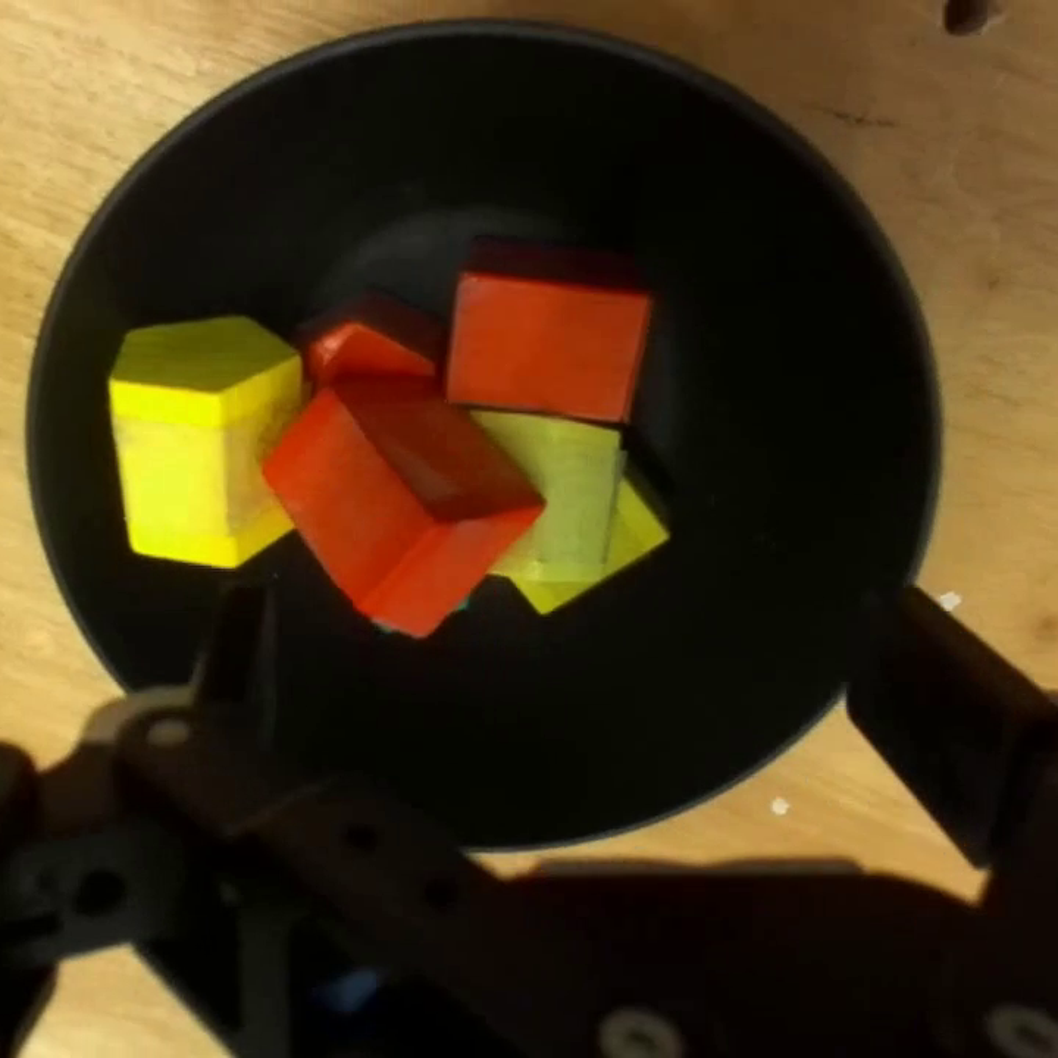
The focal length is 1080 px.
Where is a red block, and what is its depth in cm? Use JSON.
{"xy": [412, 501], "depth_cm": 19.4}
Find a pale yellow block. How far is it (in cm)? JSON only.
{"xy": [569, 453], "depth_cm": 22.4}
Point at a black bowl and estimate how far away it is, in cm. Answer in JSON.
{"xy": [425, 137], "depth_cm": 21.8}
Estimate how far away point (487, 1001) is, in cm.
7.1
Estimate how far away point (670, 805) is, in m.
0.24
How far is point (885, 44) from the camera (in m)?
0.22
